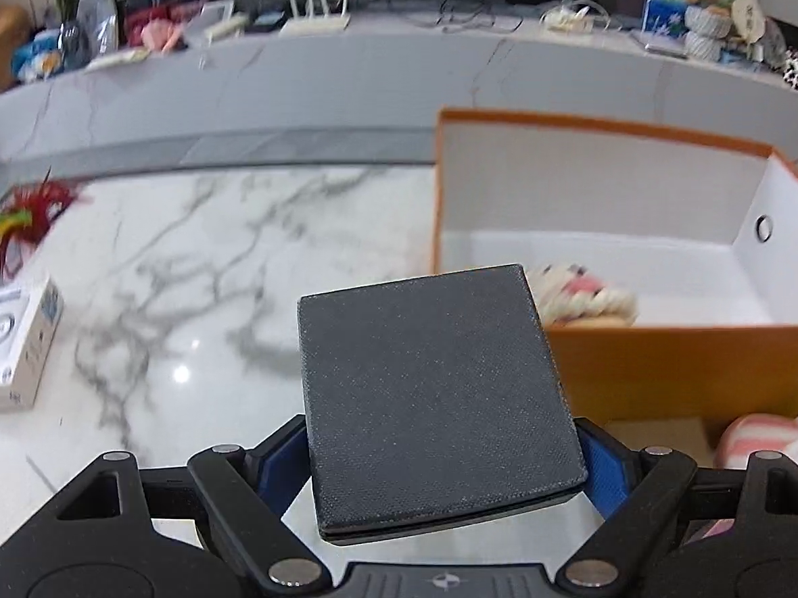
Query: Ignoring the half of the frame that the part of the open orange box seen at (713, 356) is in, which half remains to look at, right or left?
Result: Left
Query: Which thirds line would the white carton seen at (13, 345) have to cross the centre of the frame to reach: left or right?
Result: Right
